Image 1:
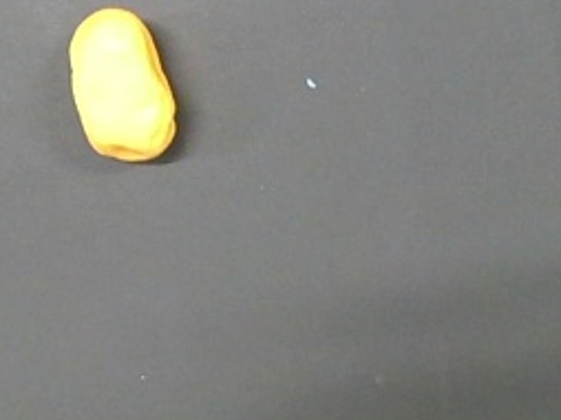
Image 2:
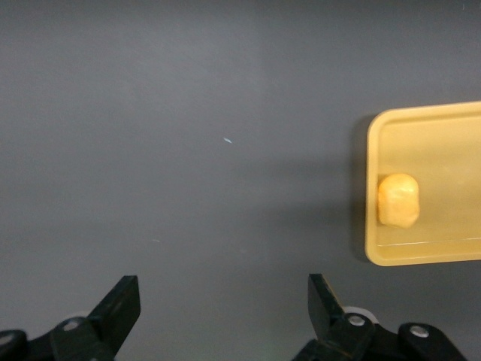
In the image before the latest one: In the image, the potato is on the left.
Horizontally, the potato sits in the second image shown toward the right.
